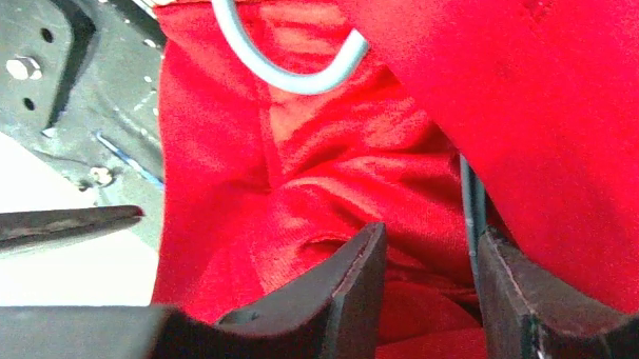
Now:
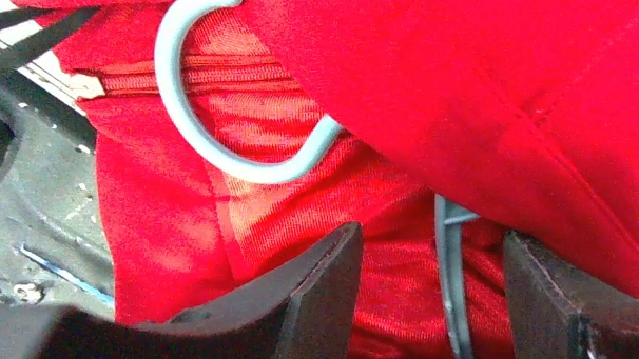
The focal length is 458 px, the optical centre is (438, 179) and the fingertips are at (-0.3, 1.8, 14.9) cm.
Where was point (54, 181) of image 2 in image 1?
[125, 74]
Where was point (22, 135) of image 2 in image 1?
[102, 29]
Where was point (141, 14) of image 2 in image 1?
out of view
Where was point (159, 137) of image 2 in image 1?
[216, 42]
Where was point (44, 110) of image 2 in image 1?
[119, 5]
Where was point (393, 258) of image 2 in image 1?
[417, 171]
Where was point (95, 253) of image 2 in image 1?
[156, 145]
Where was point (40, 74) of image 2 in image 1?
out of view
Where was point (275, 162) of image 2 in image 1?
[312, 72]
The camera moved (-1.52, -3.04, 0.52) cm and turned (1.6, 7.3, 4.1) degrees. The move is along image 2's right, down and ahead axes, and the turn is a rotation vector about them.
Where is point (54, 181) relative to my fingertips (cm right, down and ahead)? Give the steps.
In image 1: (125, 74)
Lens distortion: small
Without the rotation = (125, 74) rotated by (-1.6, -7.3, -4.1) degrees = (26, 104)
Shift in y = 104 - 181 = -77 px
Pixels from centre = 104 - 179 = -75 px
Depth = (focal length · move down - pixels from centre · move ahead) / shift = (458 · (-3.04) - (-75) · 0.52) / (-77) = (-1392.32 - (-39)) / (-77) = -1353.32 / (-77) = 17.6 cm
Right of the camera ≈ -15.0 cm
Down from the camera ≈ 0.1 cm
Offset = (right, down, depth) - fingertips = (-15.0, 0.1, 17.6) - (-0.3, 1.8, 14.9) = (-14.7, -1.7, 2.7) cm
Between the fingers? no
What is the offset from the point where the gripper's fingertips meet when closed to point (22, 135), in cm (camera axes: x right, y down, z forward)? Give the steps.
In image 1: (102, 29)
Lens distortion: small
Without the rotation = (102, 29) rotated by (-1.6, -7.3, -4.1) degrees = (-5, 56)
Shift in y = 56 - 135 = -79 px
Pixels from centre = 56 - 179 = -123 px
Depth = (focal length · move down - pixels from centre · move ahead) / shift = (458 · (-3.04) - (-123) · 0.52) / (-79) = (-1392.32 - (-63.96)) / (-79) = -1328.36 / (-79) = 16.8 cm
Right of the camera ≈ -15.5 cm
Down from the camera ≈ -1.7 cm
Offset = (right, down, depth) - fingertips = (-15.5, -1.7, 16.8) - (-0.3, 1.8, 14.9) = (-15.2, -3.5, 1.9) cm
Between the fingers? no
